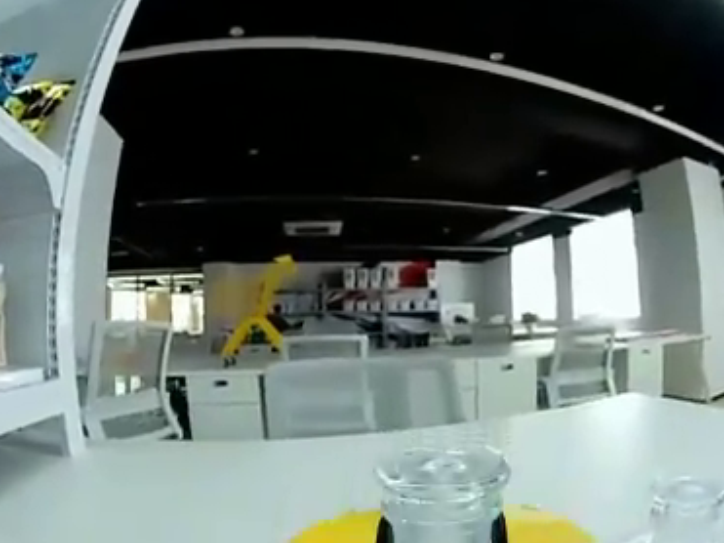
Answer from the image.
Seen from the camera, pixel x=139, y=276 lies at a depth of 16.7 feet.
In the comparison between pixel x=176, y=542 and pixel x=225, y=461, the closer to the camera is pixel x=176, y=542.
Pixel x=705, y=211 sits 10.2 feet from the camera.
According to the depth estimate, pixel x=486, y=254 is 16.2 feet from the camera.
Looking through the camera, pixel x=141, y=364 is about 5.2 feet away.
